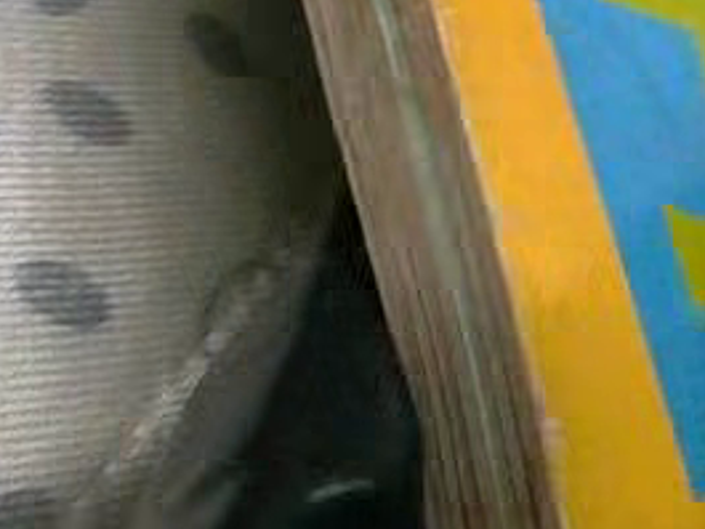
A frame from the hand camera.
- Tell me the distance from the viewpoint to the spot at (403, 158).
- About 7.3 centimeters.
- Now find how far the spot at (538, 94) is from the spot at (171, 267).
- About 3.8 centimeters.
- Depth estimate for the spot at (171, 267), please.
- About 9.8 centimeters.
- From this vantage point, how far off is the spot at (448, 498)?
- About 7.0 centimeters.
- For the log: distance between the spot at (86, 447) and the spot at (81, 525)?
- About 0.6 centimeters.
